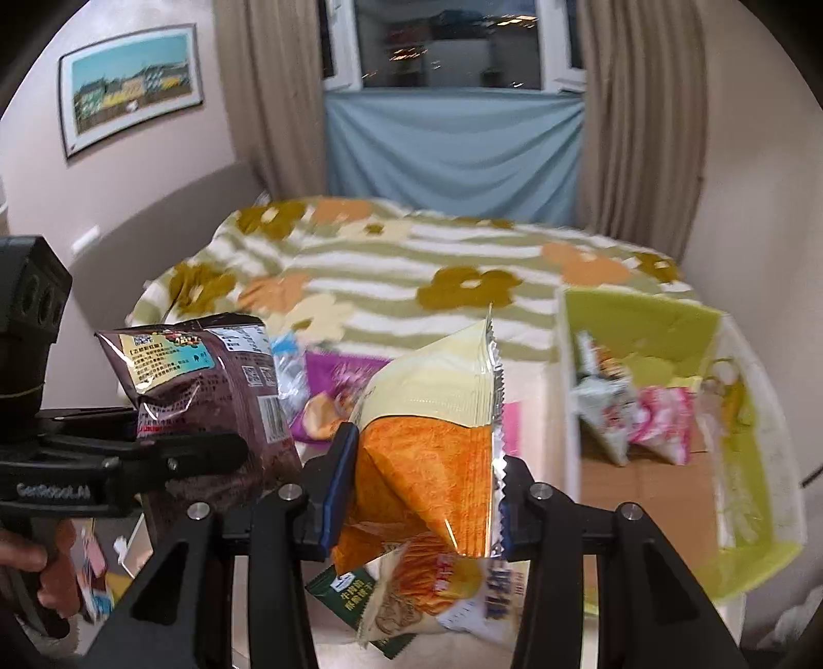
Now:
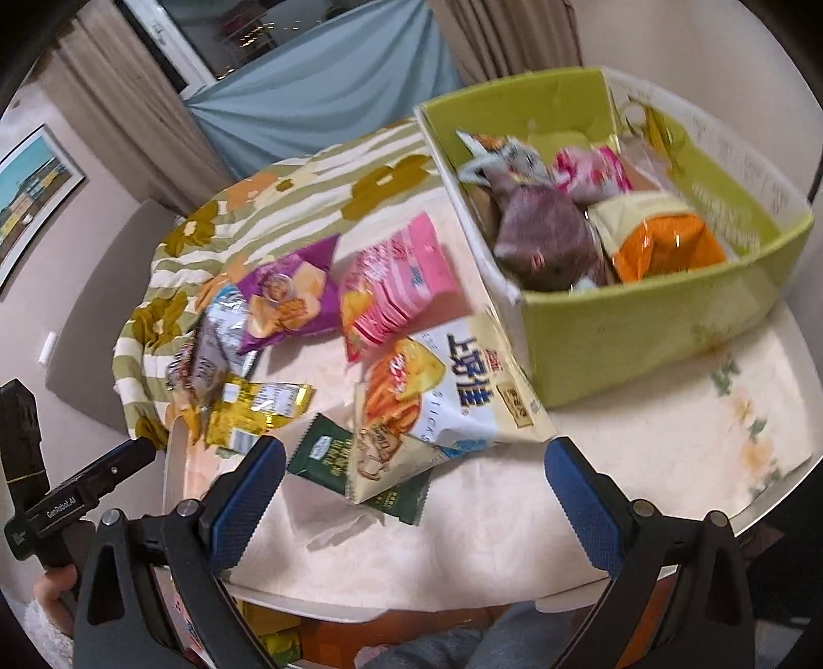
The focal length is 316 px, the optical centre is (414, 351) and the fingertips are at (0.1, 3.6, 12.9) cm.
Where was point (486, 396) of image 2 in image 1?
[504, 613]
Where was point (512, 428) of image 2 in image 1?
[509, 641]
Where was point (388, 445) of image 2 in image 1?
[411, 618]
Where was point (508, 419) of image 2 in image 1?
[511, 635]
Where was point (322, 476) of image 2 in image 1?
[337, 606]
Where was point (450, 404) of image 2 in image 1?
[476, 613]
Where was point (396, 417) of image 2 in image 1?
[430, 605]
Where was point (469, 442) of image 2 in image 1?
[473, 636]
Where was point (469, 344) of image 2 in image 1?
[506, 564]
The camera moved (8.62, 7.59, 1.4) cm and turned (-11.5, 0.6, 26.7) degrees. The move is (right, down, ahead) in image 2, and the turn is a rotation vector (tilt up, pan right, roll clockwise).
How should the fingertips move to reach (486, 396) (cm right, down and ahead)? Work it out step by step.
In image 1: (504, 613)
Lens distortion: too large to triangulate
Estimated depth ≈ 16.7 cm
Right of the camera = (x − centre x) × depth ÷ focal length = (486 − 414) × 16.7 ÷ 316 = 3.8 cm
Down from the camera = (y − centre y) × depth ÷ focal length = (396 − 351) × 16.7 ÷ 316 = 2.4 cm
From the fingertips = (right, down, depth) − fingertips = (3.8, 2.4, 16.7) − (0.1, 3.6, 12.9) = (3.7, -1.2, 3.8) cm
Between the fingers? no
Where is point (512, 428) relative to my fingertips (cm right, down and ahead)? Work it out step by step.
In image 1: (509, 641)
Lens distortion: too large to triangulate
Estimated depth ≈ 15.0 cm
Right of the camera ≈ 4.9 cm
Down from the camera ≈ 3.9 cm
From the fingertips = (right, down, depth) − fingertips = (4.9, 3.9, 15.0) − (0.1, 3.6, 12.9) = (4.8, 0.3, 2.1) cm
Between the fingers? no
